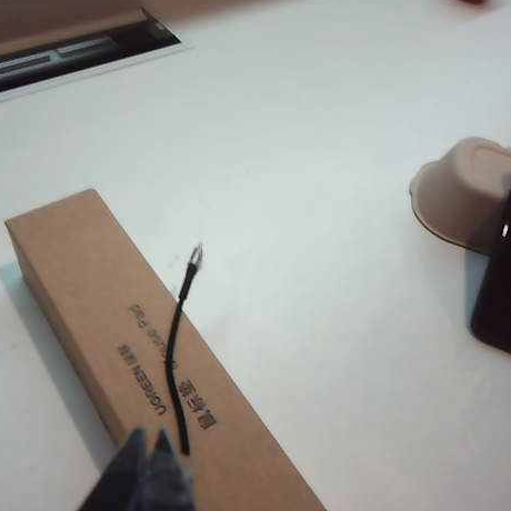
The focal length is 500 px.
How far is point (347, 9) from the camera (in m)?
0.72
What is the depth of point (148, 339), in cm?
29.6
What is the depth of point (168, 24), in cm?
65.0
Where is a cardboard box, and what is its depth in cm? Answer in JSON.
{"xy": [151, 367], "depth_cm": 28.6}
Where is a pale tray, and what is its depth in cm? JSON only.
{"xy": [462, 190], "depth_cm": 44.5}
